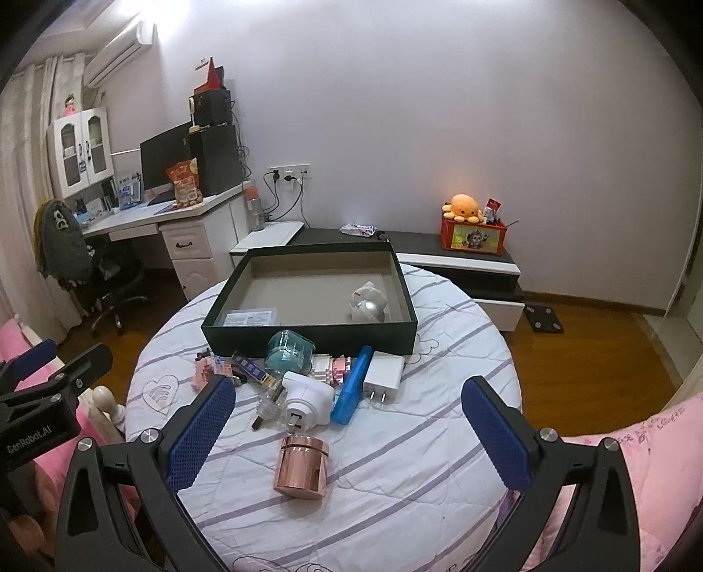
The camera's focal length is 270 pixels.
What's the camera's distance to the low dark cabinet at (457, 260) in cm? 120.3
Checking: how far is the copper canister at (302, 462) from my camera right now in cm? 20.0
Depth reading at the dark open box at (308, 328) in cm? 31.7
